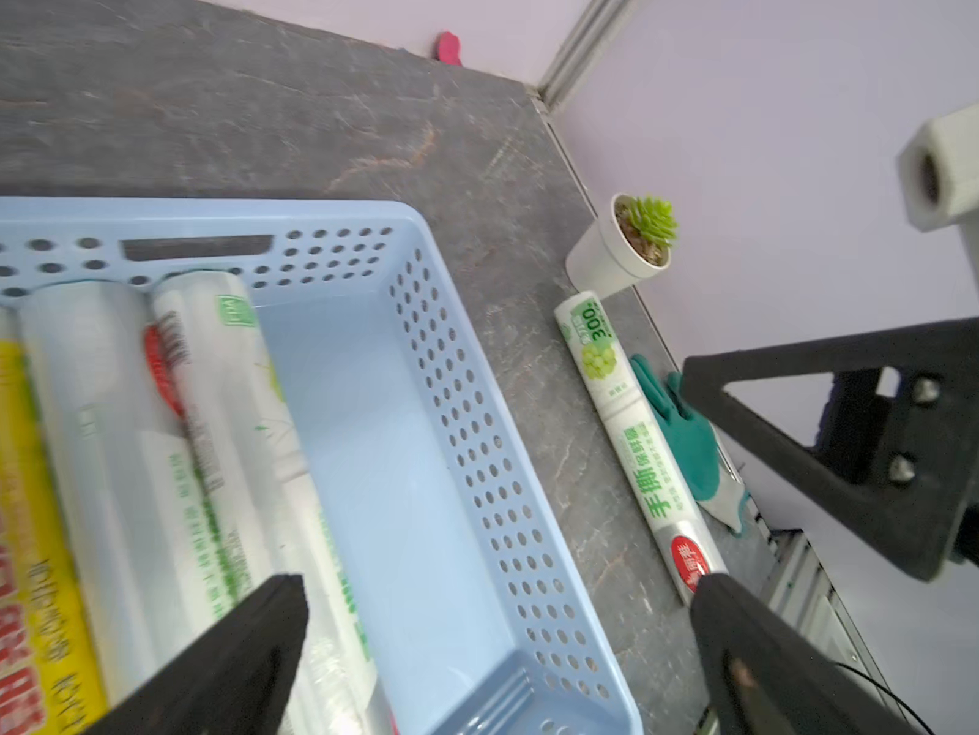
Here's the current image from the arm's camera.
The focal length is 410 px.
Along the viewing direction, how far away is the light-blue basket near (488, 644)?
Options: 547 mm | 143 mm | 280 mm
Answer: 280 mm
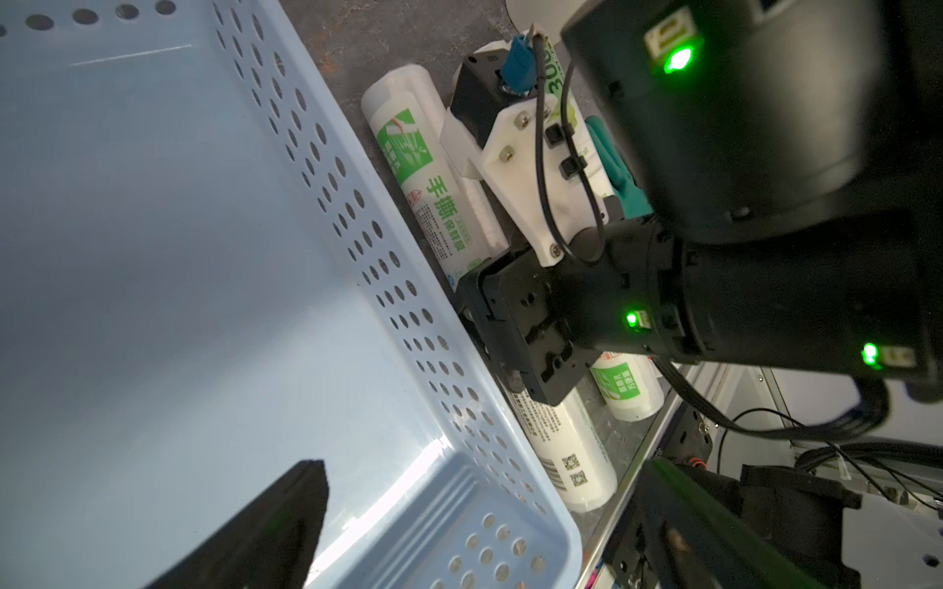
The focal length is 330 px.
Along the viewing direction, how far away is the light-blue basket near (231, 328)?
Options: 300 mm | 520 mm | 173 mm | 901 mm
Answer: 173 mm
